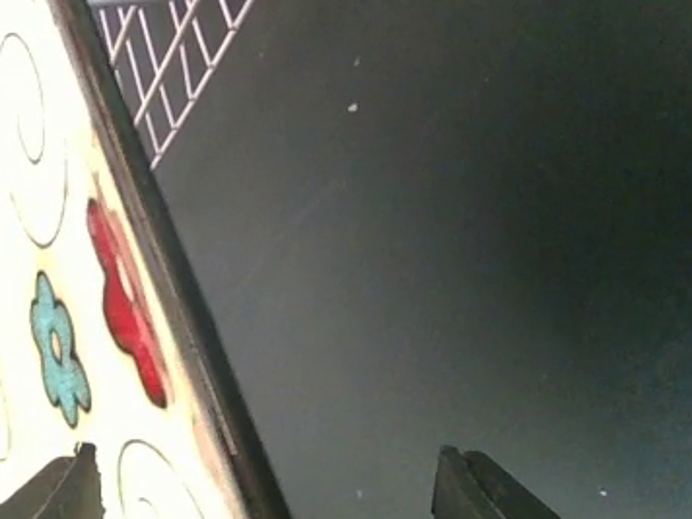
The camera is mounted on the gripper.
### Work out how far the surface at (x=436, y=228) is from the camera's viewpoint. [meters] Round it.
0.27 meters

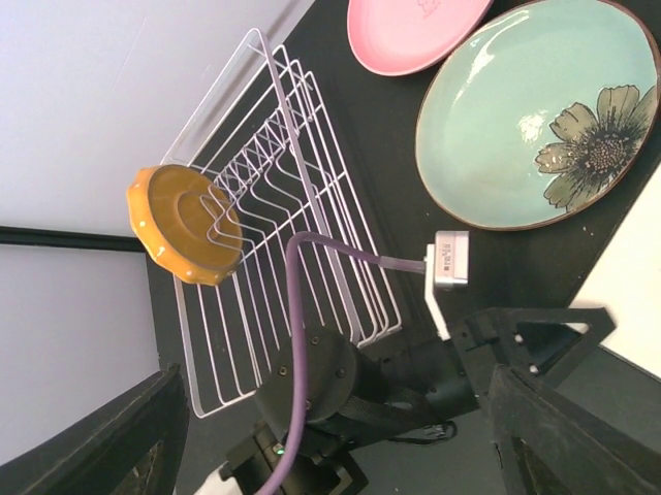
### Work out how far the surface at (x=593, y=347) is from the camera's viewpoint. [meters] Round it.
0.27 meters

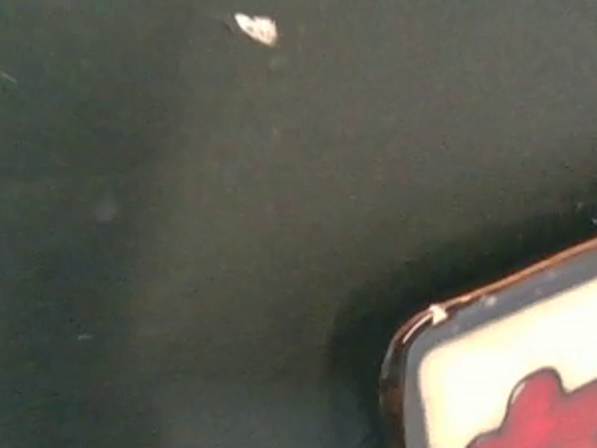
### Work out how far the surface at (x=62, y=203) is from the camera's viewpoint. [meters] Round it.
0.10 meters

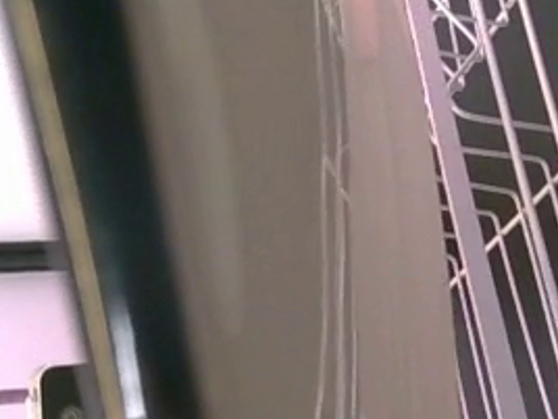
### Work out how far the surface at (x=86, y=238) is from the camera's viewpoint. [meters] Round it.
0.05 meters

